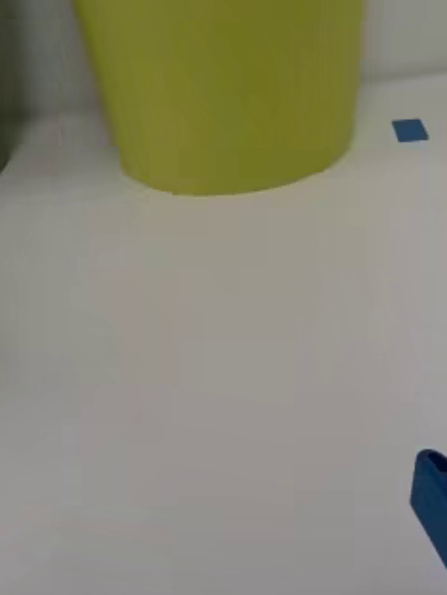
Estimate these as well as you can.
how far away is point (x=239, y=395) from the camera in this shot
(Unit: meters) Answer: 0.29 m
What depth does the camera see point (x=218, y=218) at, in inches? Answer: 16 in
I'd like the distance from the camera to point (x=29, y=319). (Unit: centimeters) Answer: 35 cm
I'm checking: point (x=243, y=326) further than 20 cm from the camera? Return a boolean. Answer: true
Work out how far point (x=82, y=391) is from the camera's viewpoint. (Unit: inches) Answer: 12 in
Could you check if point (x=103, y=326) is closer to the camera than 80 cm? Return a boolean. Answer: true
